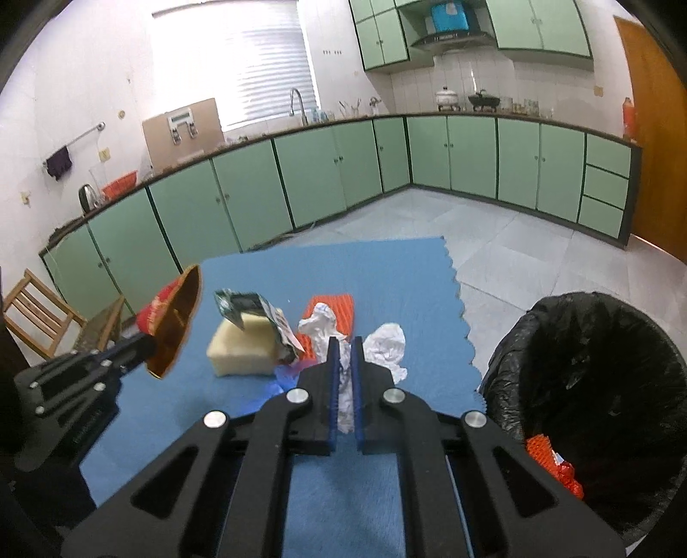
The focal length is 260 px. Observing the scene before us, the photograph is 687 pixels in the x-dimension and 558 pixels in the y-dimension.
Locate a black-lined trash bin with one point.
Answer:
(601, 377)

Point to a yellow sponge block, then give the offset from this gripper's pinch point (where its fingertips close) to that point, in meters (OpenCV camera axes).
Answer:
[245,348], offset (-0.115, 0.039, 0.147)

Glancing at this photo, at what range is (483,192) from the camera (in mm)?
1839

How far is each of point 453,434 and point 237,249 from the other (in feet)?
5.68

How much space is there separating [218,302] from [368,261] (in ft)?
0.86

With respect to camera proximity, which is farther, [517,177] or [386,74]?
[386,74]

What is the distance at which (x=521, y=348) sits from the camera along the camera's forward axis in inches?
8.60

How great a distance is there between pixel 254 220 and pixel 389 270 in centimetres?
141.9

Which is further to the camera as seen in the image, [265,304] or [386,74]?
[386,74]

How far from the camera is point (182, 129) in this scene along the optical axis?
1.23 meters

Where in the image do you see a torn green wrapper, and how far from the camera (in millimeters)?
(277, 325), 240 millimeters

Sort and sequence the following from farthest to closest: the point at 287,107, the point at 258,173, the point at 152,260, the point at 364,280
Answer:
the point at 287,107, the point at 258,173, the point at 152,260, the point at 364,280

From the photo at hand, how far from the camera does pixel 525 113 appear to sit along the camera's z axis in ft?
4.19

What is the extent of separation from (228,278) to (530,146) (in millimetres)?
1953

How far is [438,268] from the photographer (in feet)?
1.29

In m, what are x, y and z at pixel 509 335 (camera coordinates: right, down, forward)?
(0.185, 0.060, 0.254)

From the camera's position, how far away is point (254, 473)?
0.05 metres

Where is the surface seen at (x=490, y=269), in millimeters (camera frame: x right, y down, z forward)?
(717, -61, 1171)

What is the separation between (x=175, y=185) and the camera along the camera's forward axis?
120.4 centimetres

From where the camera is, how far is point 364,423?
0.07 meters
